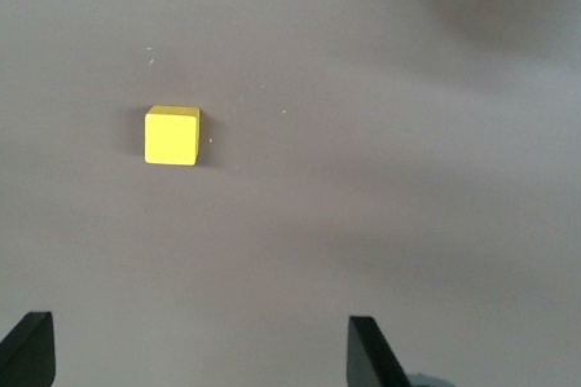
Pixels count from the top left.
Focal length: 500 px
The fingertips will meet the block at column 174, row 127 after a gripper-frame move of 0.048 m left, 0.040 m up and 0.326 m forward.
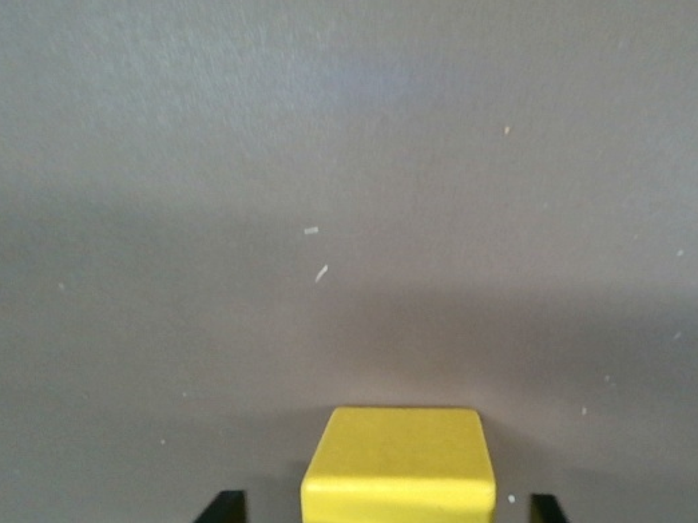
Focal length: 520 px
The fingertips will meet the block after a gripper-frame move of 0.003 m right, 0.021 m up and 0.029 m back.
